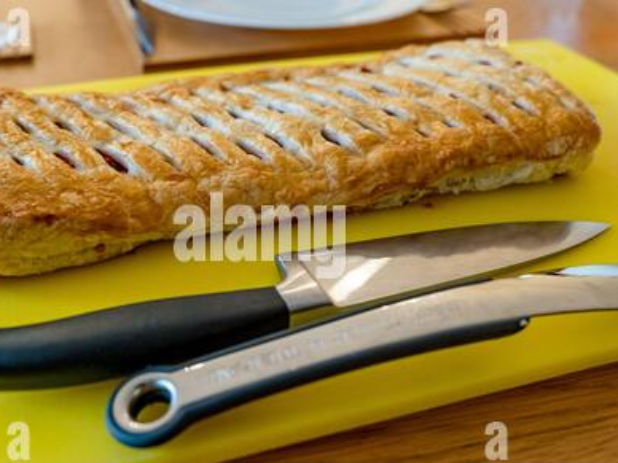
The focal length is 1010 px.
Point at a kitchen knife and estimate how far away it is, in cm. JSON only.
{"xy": [255, 307], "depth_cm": 39.7}
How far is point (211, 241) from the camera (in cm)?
46.3
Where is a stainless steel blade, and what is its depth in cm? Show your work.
Pixel: (429, 260)
Endpoints: (279, 288), (607, 228)
Apparent size = sqrt((607 - 279)^2 + (288 - 228)^2) = 333 px
True size ≈ 14.7 cm
Distance from the camera = focal length * true size / apparent size = 1010 * 14.7 / 333 = 44.6 cm
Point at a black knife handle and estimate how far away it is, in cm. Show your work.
Pixel: (260, 387)
Endpoints: (107, 416), (528, 320)
Apparent size = sqrt((528 - 107)^2 + (416 - 320)^2) = 432 px
True size ≈ 15.6 cm
Distance from the camera = focal length * true size / apparent size = 1010 * 15.6 / 432 = 36.5 cm
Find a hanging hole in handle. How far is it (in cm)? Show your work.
Pixel: (145, 404)
Endpoints: (115, 420), (174, 387)
Apparent size = sqrt((174 - 115)^2 + (420 - 387)^2) = 68 px
True size ≈ 2.5 cm
Distance from the camera = focal length * true size / apparent size = 1010 * 2.5 / 68 = 37.1 cm
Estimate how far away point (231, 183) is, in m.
0.454
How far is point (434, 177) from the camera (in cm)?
48.6
